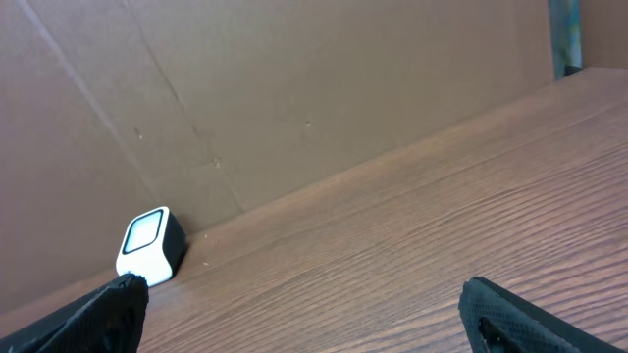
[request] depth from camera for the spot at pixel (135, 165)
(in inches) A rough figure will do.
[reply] 24 in
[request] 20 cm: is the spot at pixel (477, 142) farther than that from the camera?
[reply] yep
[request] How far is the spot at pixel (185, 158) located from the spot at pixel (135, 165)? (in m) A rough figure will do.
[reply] 0.10 m
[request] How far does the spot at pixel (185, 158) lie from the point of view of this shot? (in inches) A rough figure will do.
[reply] 24 in
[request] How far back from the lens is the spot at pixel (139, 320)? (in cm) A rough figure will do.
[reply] 9 cm
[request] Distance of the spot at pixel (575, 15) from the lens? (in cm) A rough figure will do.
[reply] 58 cm
